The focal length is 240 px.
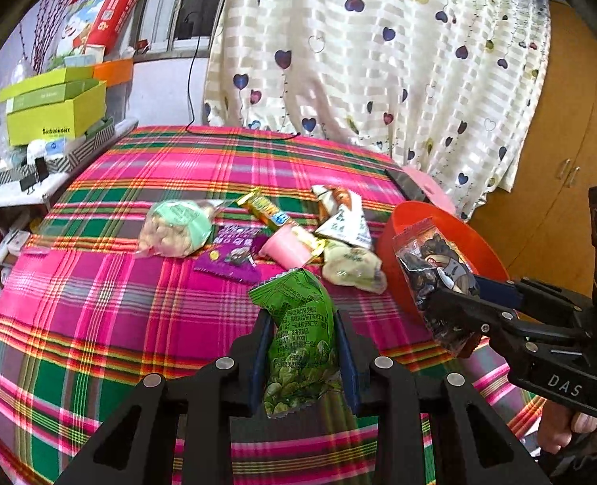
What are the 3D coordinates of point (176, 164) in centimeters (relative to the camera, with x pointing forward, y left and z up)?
(38.0, 21.7, 14.1)

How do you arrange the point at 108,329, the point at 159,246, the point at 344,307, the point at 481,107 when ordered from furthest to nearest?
the point at 481,107 > the point at 344,307 > the point at 159,246 > the point at 108,329

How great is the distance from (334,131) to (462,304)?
0.69 meters

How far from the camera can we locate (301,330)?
0.307ft

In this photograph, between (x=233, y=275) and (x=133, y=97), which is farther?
(x=133, y=97)

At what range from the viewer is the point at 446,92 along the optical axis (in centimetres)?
63.6

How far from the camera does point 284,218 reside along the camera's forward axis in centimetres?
28.5

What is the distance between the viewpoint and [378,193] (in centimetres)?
46.2

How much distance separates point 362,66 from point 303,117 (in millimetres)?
252

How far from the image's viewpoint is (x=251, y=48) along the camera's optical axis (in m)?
0.50

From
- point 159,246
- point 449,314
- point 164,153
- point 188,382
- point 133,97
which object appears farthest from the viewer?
point 133,97

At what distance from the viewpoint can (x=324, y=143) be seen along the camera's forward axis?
0.63 m

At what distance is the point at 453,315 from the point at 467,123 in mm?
997

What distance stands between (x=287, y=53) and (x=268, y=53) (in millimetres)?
56

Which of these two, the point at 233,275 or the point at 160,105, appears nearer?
the point at 233,275

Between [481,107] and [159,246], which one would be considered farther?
[481,107]

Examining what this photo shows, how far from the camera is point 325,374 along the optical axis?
0.303 feet

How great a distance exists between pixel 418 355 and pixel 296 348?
0.18 meters

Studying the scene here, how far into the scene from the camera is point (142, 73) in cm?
52.3

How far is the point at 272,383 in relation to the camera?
0.08 metres

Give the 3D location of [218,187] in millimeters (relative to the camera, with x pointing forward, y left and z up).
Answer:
(348, 120, 84)

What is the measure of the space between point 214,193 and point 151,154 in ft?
0.69

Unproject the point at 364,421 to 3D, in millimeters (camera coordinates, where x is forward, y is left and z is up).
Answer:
(150, -52, -141)
